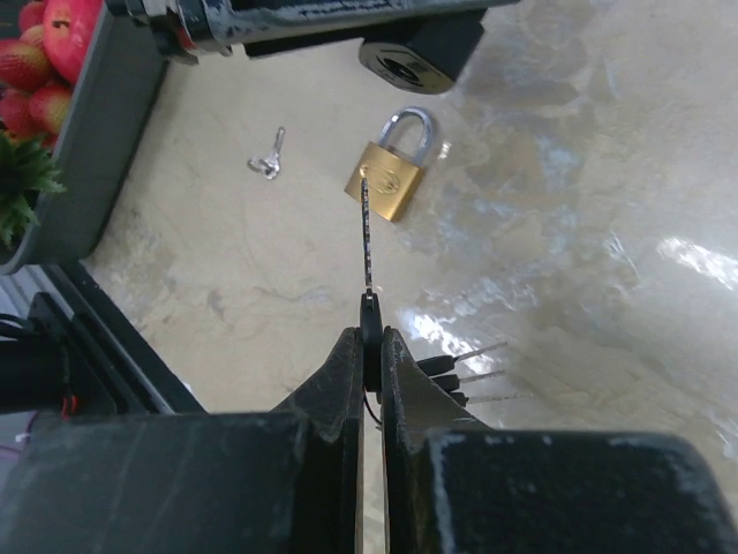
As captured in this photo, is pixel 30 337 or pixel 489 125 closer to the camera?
pixel 489 125

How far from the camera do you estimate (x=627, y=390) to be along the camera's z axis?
7.06 inches

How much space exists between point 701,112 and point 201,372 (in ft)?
1.058

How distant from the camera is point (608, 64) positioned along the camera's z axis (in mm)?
191

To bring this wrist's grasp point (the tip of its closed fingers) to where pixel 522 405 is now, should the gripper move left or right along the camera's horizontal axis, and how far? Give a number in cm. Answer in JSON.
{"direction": "right", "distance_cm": 6.6}

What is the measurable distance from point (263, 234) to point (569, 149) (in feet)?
0.627

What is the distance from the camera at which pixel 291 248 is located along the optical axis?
0.285m

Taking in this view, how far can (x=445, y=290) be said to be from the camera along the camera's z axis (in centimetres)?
22.6

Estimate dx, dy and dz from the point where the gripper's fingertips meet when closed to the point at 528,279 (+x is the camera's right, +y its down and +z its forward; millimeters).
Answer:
(69, -20, 54)

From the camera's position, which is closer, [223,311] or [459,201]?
[459,201]

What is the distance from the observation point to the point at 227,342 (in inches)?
12.30

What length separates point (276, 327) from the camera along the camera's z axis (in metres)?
0.288

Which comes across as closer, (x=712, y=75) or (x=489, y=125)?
(x=712, y=75)

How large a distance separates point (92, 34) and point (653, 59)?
35.4 centimetres

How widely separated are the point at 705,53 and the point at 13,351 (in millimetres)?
498

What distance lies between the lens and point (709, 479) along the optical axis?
0.032m

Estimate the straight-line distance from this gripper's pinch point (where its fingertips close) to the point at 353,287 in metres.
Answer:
0.110

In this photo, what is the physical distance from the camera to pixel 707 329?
167mm

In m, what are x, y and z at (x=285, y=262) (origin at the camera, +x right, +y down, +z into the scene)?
(-0.059, -0.014, 0.287)

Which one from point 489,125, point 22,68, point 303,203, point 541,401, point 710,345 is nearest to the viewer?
point 710,345

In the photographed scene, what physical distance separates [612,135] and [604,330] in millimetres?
82

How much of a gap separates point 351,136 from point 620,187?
0.148 metres

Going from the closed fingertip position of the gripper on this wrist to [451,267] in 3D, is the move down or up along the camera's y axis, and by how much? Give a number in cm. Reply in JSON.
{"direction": "up", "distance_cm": 2.6}

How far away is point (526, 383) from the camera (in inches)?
7.93

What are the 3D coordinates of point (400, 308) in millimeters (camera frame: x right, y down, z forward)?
(12, 13, 239)

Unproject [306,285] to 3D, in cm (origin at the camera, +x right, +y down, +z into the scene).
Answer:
(-4.4, 0.1, 27.6)

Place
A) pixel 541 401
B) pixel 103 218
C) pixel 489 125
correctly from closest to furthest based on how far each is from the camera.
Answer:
pixel 541 401 → pixel 489 125 → pixel 103 218
